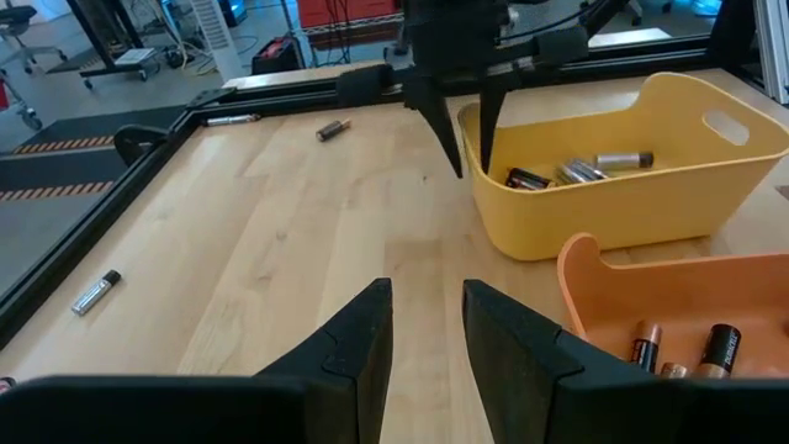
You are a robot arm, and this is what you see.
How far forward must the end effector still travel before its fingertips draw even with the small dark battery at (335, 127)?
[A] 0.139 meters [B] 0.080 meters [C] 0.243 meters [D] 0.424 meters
[D] 0.424 meters
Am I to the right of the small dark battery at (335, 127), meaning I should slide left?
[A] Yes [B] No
[A] Yes
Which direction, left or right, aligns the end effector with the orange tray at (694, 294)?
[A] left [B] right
[B] right
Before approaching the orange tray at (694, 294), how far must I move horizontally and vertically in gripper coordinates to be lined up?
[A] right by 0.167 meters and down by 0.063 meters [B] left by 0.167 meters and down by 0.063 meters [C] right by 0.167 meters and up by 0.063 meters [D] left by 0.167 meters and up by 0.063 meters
[A] right by 0.167 meters and down by 0.063 meters
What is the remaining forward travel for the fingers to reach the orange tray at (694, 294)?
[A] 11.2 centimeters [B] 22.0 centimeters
[A] 11.2 centimeters
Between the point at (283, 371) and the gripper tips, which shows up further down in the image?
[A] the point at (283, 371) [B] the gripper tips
[A] the point at (283, 371)
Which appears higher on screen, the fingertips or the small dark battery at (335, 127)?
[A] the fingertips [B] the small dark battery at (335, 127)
[B] the small dark battery at (335, 127)
